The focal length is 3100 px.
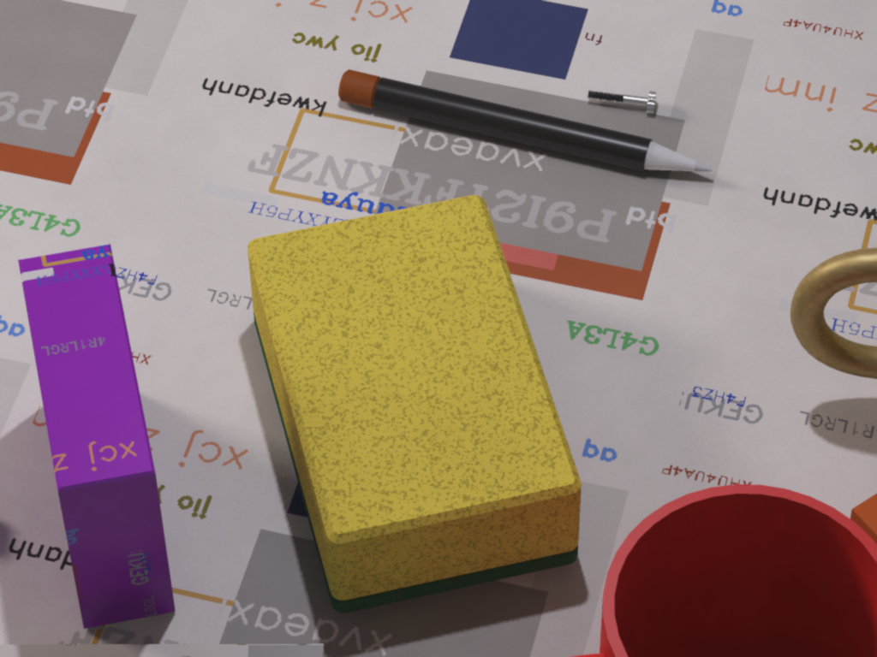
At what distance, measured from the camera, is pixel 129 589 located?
2.911 ft

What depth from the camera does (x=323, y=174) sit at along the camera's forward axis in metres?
1.00

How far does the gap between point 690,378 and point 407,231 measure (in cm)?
9.9

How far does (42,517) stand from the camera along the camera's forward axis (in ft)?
3.03

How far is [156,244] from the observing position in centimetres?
98.6

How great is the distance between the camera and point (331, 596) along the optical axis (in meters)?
0.90

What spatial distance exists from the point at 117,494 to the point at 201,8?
251mm

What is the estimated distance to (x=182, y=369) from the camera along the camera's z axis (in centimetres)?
95.6

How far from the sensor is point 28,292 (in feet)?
2.90

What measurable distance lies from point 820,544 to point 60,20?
35.6cm

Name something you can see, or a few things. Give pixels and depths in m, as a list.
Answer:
- box [98, 435]: 0.853 m
- pen [510, 123]: 1.003 m

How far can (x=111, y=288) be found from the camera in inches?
34.80

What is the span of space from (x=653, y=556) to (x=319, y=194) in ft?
0.73

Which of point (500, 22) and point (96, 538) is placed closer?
point (96, 538)

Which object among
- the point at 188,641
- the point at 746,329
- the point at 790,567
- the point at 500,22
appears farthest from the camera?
the point at 500,22

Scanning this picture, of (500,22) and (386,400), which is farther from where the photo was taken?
(500,22)

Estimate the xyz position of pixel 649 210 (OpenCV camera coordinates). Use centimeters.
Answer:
(6.8, -3.8, 99.3)

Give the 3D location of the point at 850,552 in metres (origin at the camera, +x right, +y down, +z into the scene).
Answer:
(0.109, 0.059, 0.818)
